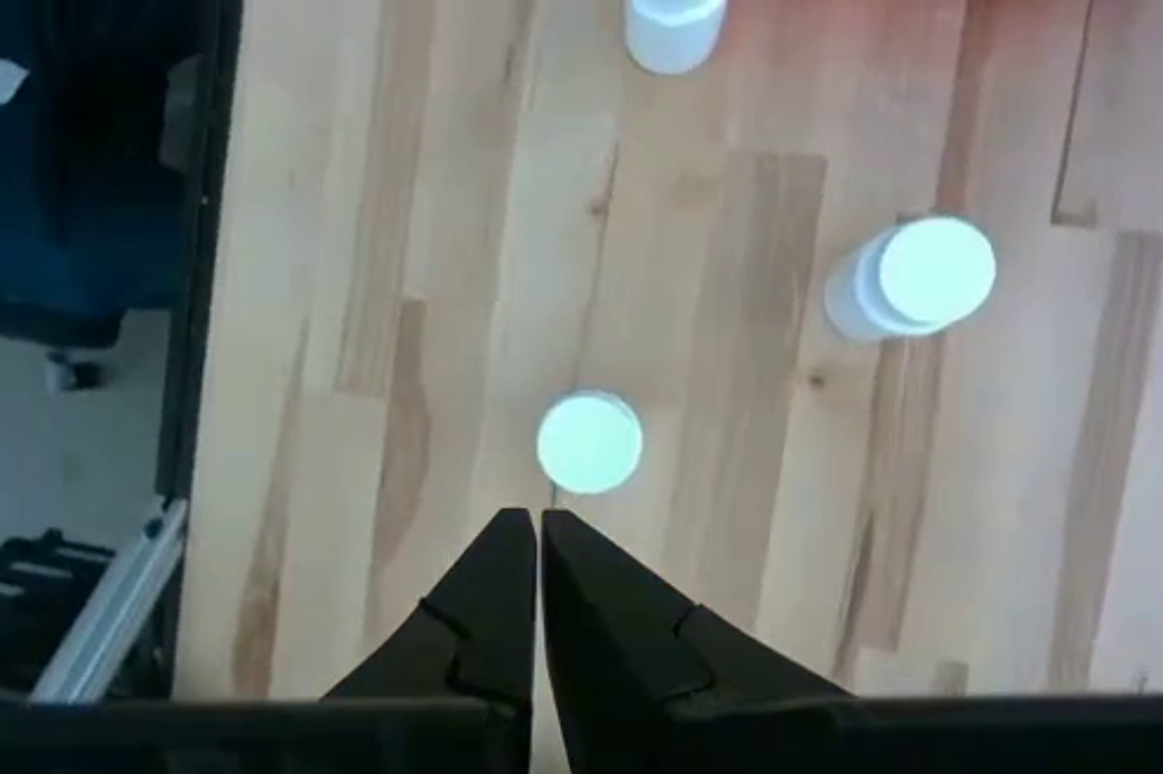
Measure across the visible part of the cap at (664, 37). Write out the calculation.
Physical span ≈ 3.5 cm
Endpoints: (627, 37), (716, 37)
Span in the image = 716 - 627 = 89 px
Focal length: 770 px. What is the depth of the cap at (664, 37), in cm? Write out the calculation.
Depth = focal length × physical span / span in the image = 770 × 3.5 / 89 = 30.3 cm
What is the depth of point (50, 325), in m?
0.81
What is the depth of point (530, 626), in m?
0.07
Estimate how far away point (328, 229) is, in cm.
36.4
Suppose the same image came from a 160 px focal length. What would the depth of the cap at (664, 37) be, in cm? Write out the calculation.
Depth = focal length × physical span / span in the image = 160 × 3.5 / 89 = 6.3 cm
